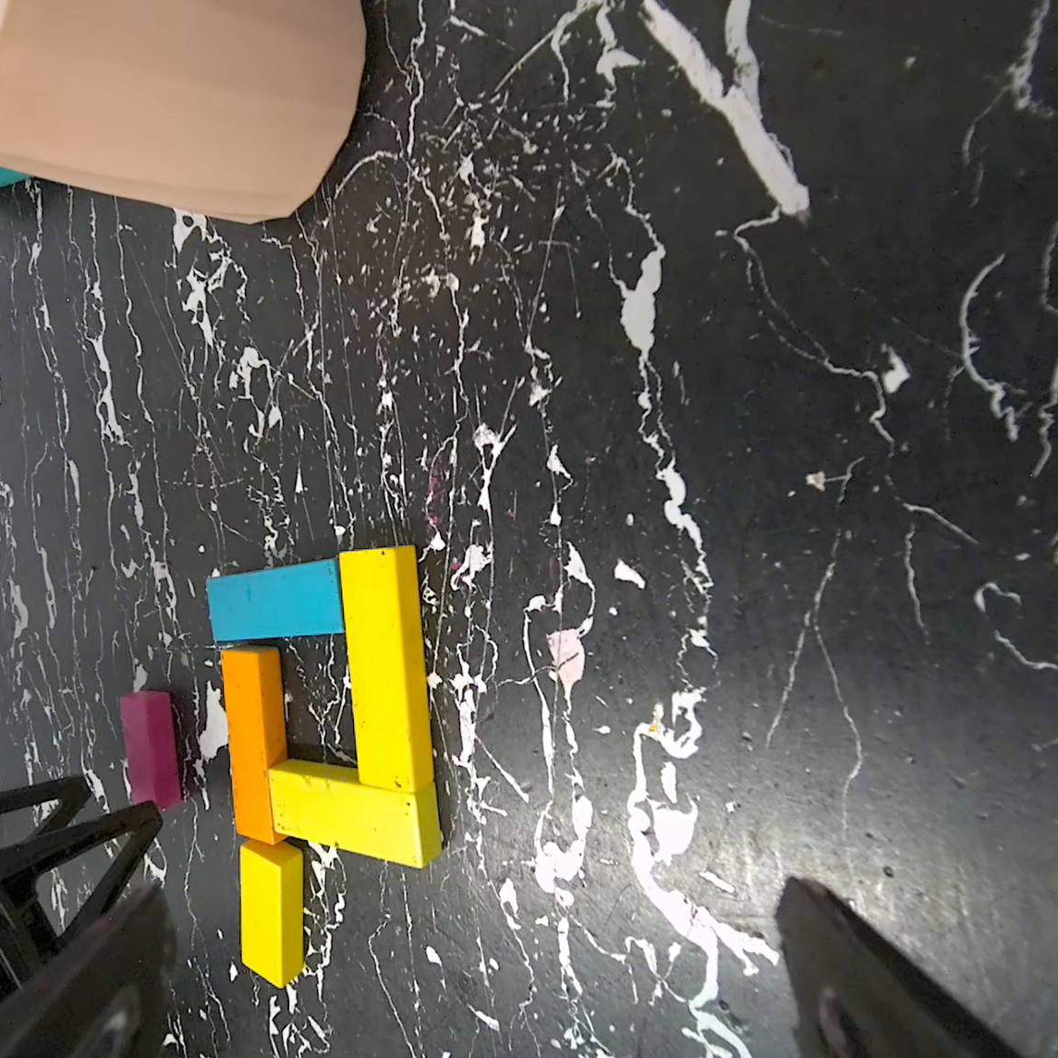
At what distance from the camera does the orange block at (252,663) appear?
[A] 29.2 cm
[B] 49.8 cm
A
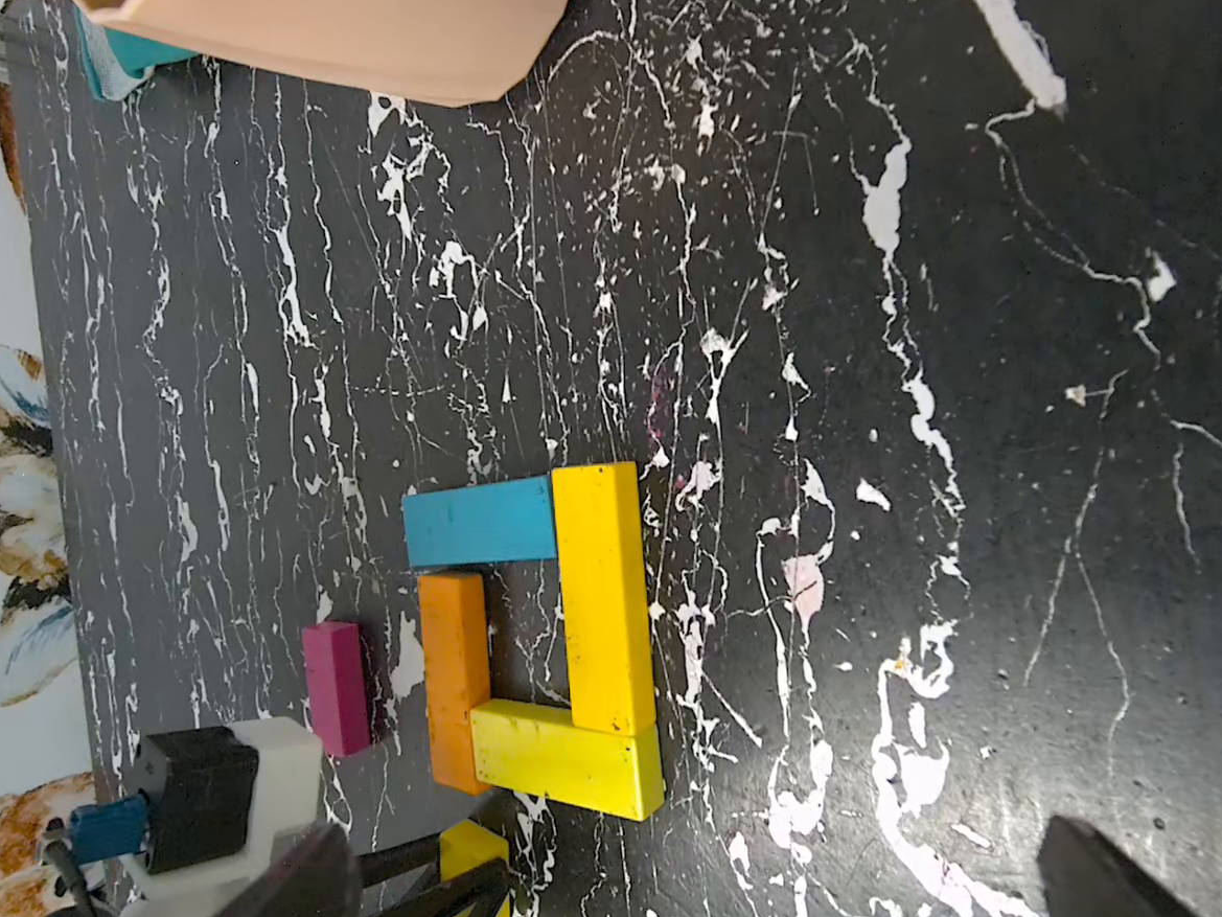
At what distance from the camera does the teal-blue wooden block at (480,522) appear?
[A] 28.4 cm
[B] 47.9 cm
A
